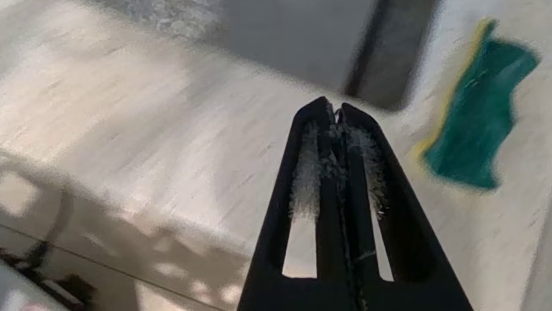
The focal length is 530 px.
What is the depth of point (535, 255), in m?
0.31
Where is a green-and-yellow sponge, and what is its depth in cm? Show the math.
Pixel: (479, 119)
Edges: (448, 182), (521, 42)
Span in pixels = sqrt((521 - 448)^2 + (182 - 42)^2) = 158 px
Real span ≈ 9.9 cm
Depth = focal length * real span / span in pixels = 530 * 9.9 / 158 = 33.2 cm
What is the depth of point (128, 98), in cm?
31.2
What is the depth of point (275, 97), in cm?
31.8
